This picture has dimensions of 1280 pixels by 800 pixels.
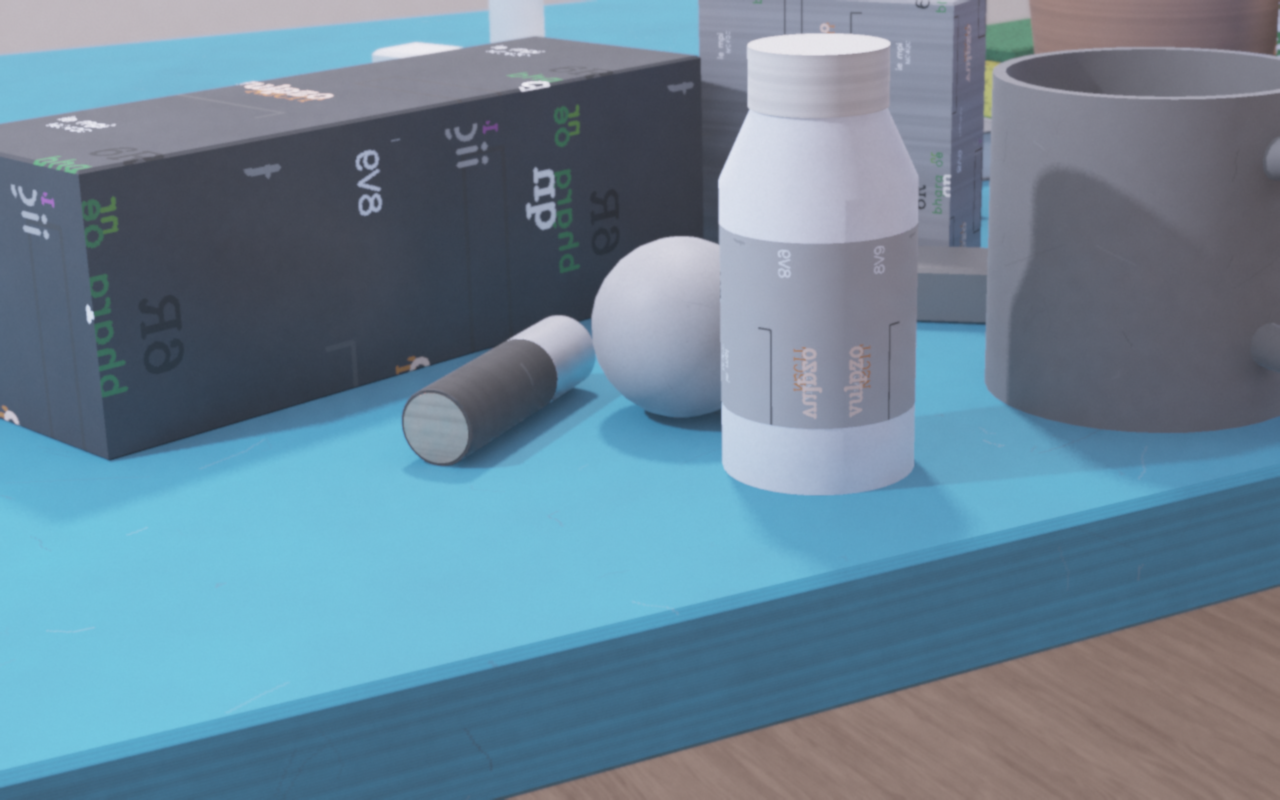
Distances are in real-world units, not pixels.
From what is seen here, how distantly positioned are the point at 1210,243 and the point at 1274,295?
0.02 meters

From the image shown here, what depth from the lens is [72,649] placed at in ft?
1.28

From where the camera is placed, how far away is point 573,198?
0.58m

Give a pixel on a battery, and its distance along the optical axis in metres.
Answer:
(497,390), 0.487 metres

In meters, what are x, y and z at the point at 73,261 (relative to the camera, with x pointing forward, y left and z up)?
(0.478, 0.127, 0.031)

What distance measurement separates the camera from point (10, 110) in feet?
3.11

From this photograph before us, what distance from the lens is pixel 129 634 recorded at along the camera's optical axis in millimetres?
396

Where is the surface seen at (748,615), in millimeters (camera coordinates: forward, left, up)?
(407, -21, -41)

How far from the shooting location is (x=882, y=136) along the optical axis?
1.457 feet

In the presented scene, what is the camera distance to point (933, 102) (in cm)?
59.4

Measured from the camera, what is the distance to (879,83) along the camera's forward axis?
442 millimetres

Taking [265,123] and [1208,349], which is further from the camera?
[265,123]

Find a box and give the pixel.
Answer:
[325,229]

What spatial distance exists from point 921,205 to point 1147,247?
13.2 centimetres

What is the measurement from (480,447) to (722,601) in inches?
3.92

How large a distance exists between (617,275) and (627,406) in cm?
3.8

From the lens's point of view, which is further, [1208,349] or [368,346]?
[368,346]

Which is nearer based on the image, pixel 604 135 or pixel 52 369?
pixel 52 369

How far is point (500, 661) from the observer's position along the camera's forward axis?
1.259ft
